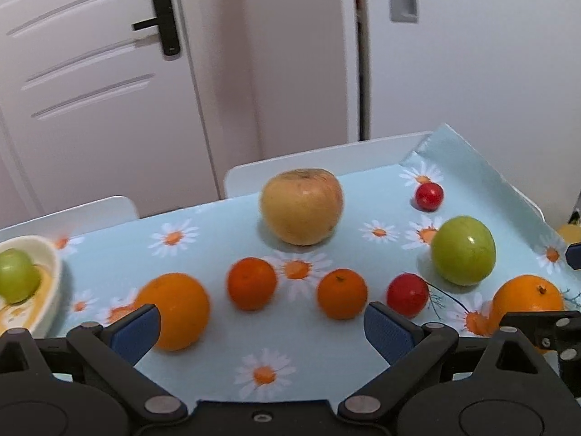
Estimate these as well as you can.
Question: To list the big yellow apple seen at 301,206 after the small green apple seen at 12,275 when naming things across the image from one edge to the other, which edge, right or left, do you begin at?
Answer: left

Question: A box must be placed so both the small green apple seen at 12,275 and the red tomato seen at 406,294 are to its left in the image. Which one should it sit just beside, the red tomato seen at 406,294 or the small green apple seen at 12,275?
Answer: the red tomato

Question: In the image, which direction should the large orange seen at 181,310 be nudged to increase its distance from the big yellow apple seen at 301,206, left or right?
Answer: left

Question: If the large orange seen at 181,310 were nudged slightly to the left in the image, would the gap between it and the red tomato seen at 406,294 in the photo shrink?
Answer: no

